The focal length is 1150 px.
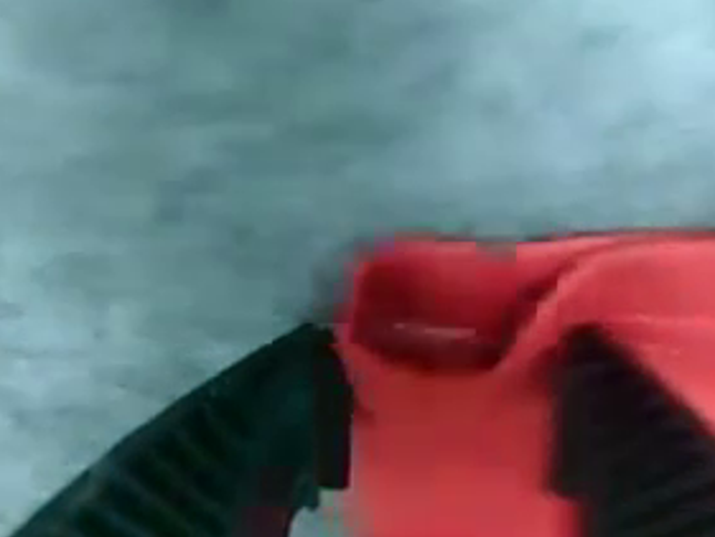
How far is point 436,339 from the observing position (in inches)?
5.46

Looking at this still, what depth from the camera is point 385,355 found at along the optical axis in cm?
14.0

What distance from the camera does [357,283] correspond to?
0.139 meters

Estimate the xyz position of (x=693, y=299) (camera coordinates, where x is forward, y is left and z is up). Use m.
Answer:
(0.131, -0.039, -0.004)

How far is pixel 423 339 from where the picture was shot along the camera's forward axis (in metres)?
0.139

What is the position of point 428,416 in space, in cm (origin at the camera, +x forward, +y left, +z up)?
(14.3, -0.9, -1.8)

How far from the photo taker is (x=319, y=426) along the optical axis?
0.131 metres

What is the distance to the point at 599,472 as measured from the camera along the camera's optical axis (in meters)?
0.109

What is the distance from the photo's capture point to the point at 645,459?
0.357 ft

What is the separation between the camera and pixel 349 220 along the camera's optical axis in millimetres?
135

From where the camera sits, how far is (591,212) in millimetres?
130

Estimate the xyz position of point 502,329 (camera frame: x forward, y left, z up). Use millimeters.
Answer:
(137, -17, -7)
